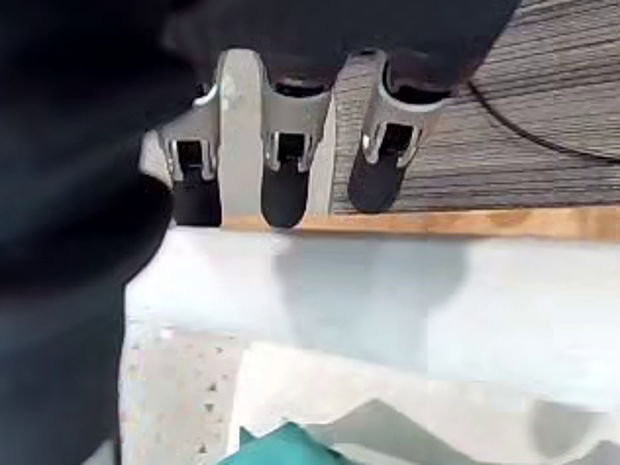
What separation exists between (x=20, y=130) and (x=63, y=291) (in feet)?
0.05

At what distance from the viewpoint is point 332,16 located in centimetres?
7.7

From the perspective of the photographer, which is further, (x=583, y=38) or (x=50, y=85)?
(x=583, y=38)

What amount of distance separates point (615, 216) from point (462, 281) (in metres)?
0.05

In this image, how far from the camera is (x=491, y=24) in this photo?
8.5 cm

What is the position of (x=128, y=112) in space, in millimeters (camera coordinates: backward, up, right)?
(-53, 11, -16)

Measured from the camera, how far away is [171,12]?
56 millimetres

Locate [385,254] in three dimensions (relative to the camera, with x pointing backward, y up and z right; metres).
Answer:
(-0.140, -0.005, 0.018)

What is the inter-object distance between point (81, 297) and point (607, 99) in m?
0.63

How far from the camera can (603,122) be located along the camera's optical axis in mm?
589

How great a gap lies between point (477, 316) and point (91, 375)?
3.40 inches

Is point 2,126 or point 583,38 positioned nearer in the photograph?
point 2,126

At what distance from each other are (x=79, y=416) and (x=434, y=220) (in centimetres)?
10.0

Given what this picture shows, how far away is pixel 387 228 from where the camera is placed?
0.470ft

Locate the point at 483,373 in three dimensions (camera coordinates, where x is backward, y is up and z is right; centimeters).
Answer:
(-12.8, -3.1, 3.8)

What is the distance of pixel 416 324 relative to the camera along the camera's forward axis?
132mm

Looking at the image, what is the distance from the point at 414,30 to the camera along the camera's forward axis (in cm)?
8.4

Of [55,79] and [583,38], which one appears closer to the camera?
[55,79]

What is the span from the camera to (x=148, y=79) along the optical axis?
0.180 ft

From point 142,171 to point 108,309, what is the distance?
1.5 cm

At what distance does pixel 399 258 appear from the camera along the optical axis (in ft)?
0.45
